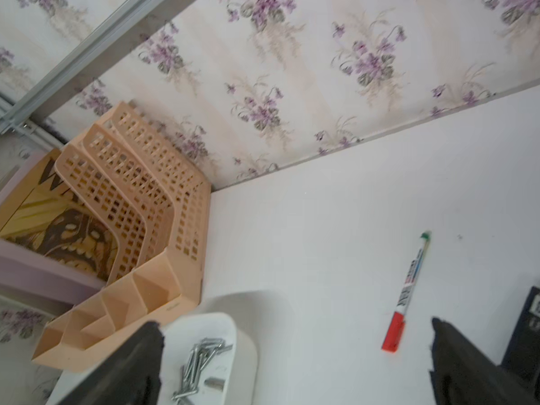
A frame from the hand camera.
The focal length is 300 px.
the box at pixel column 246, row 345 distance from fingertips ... 36.5 cm
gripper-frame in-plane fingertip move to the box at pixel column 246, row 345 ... left: 5.9 cm, down: 29.7 cm
